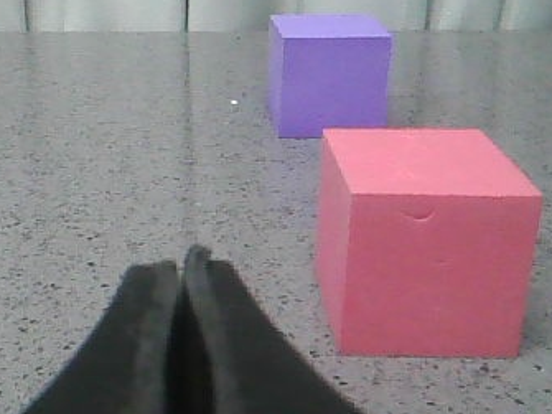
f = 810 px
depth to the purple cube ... 45.2 centimeters
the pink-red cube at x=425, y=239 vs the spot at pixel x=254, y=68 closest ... The pink-red cube at x=425, y=239
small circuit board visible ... 0
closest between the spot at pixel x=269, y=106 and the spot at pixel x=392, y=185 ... The spot at pixel x=392, y=185
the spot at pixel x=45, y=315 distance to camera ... 29.0 centimeters
